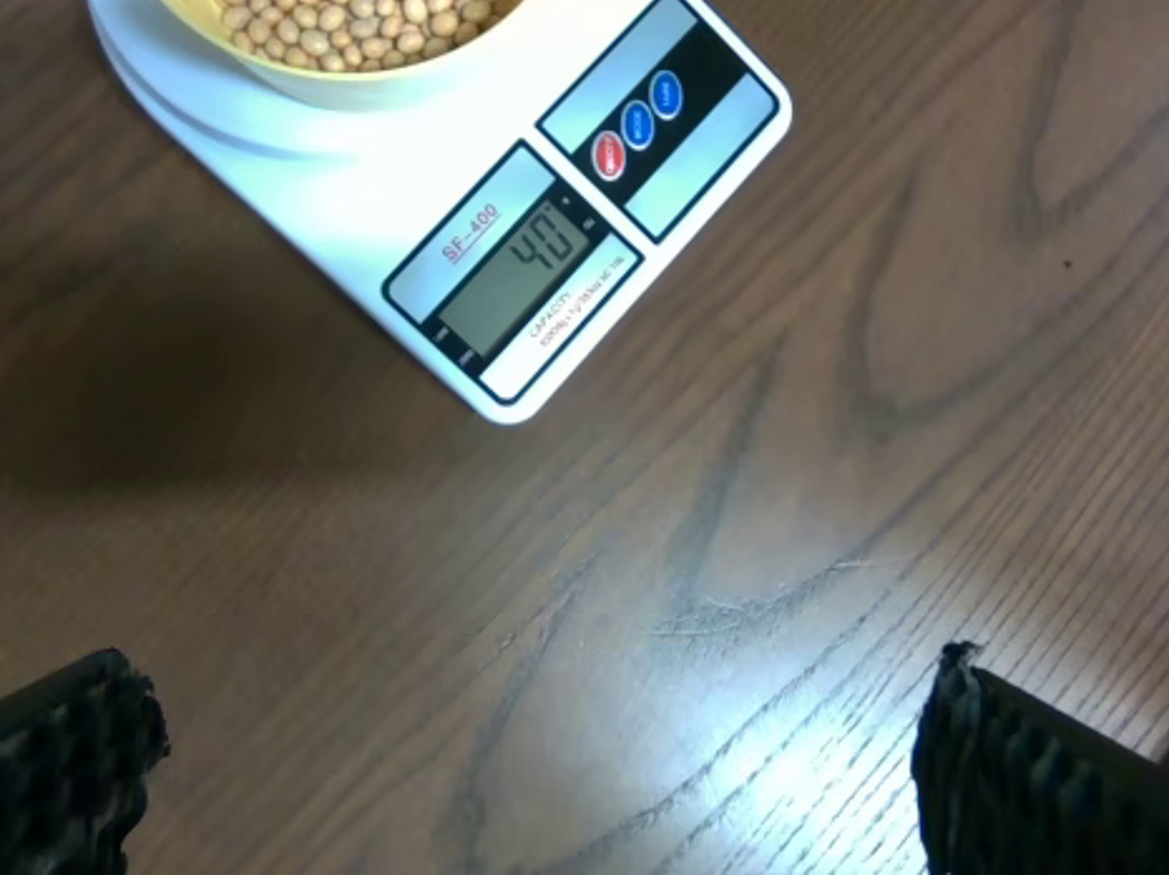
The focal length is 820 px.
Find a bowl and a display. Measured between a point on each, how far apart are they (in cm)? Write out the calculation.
Bowl: at (378, 91), depth ≈ 22.1 cm
Display: at (491, 308), depth ≈ 25.9 cm
Difference in the image plane ≈ 6.0 cm
Depth difference = 25.9 - 22.1 = 3.8 cm
Total distance = sqrt(difference in the image plane^2 + depth difference^2) = sqrt(6.0^2 + 3.8^2) = 7.1 cm
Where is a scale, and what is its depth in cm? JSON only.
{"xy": [491, 207], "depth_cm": 26.0}
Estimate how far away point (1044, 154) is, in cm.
30.1
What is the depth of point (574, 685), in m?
0.269
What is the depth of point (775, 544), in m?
0.279
